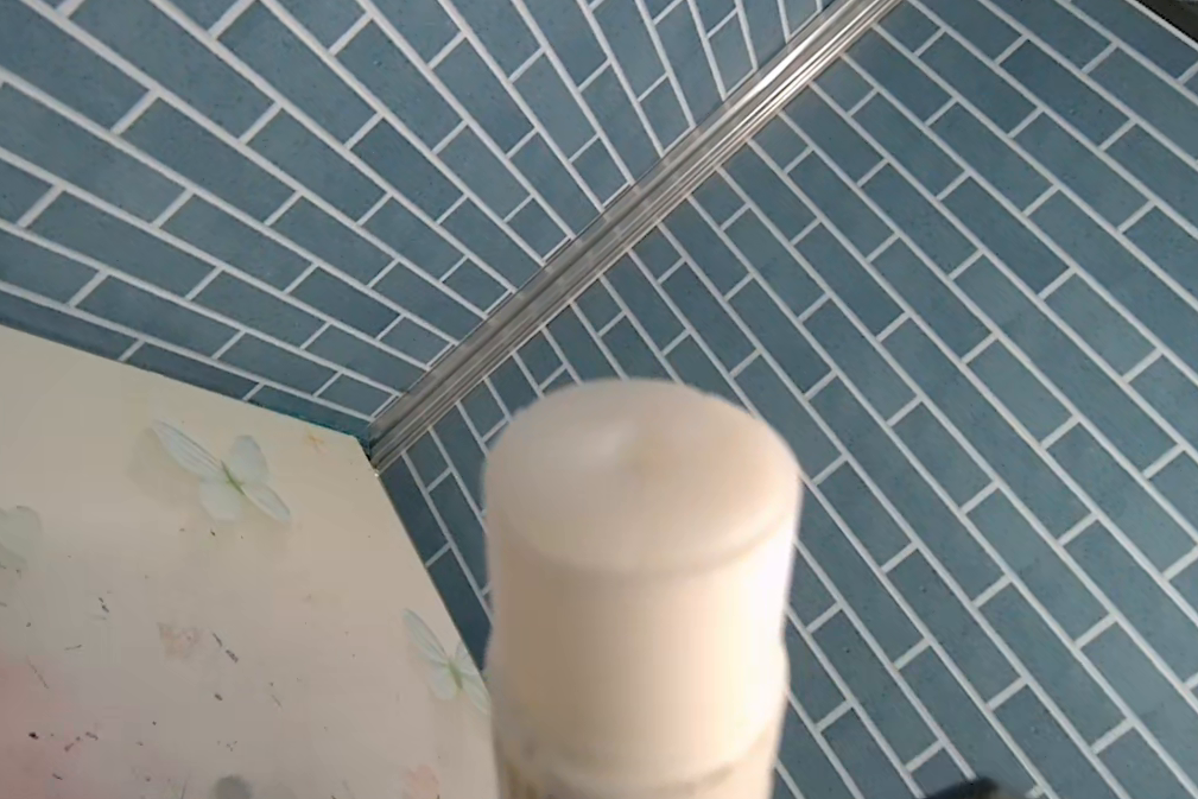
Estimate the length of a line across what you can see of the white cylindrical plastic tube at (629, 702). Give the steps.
True span ≈ 2.2 cm
Opposite edges: (493, 702), (784, 702)
Apparent span = 784 − 493 = 291 px
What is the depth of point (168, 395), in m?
0.60
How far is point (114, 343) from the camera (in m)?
0.59
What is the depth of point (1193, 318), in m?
0.66
